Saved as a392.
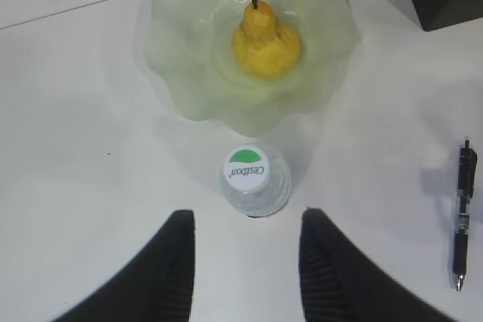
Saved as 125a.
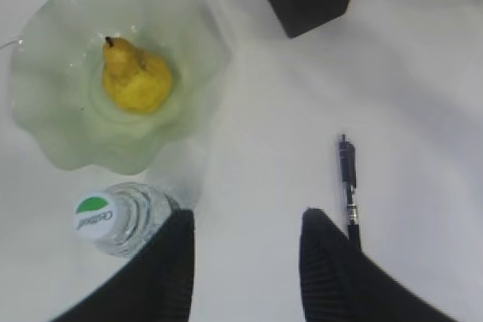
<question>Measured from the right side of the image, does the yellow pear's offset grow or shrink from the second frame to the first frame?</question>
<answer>shrink</answer>
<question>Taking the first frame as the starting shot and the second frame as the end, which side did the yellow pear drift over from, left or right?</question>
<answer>right</answer>
